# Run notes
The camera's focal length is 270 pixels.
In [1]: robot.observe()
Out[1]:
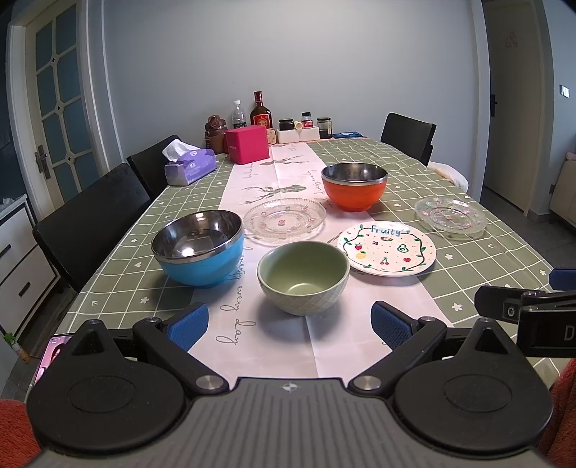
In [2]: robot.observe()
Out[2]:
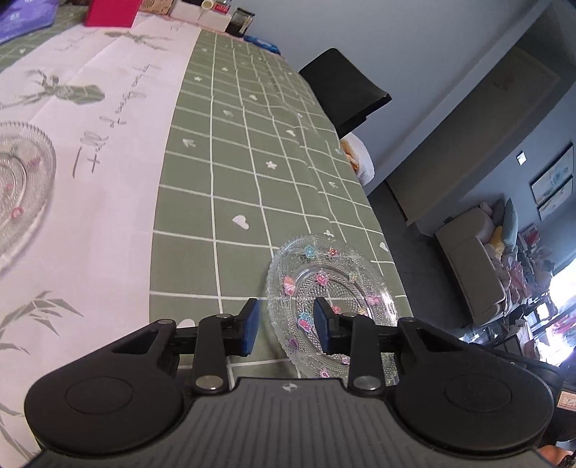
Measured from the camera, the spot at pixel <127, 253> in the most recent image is 15.7 centimetres away.
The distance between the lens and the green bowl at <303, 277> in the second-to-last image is 33.1 centimetres.
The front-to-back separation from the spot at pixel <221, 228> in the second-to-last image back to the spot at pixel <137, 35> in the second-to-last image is 50.5 centimetres.
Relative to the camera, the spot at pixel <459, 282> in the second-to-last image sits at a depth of 30.4 centimetres.
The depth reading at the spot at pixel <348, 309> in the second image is 24.2 centimetres.
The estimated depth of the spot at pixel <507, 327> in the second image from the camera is 254.5 centimetres.
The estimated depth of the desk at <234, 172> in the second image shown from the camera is 26.6 centimetres.
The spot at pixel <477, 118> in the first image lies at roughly 122.9 centimetres from the camera.
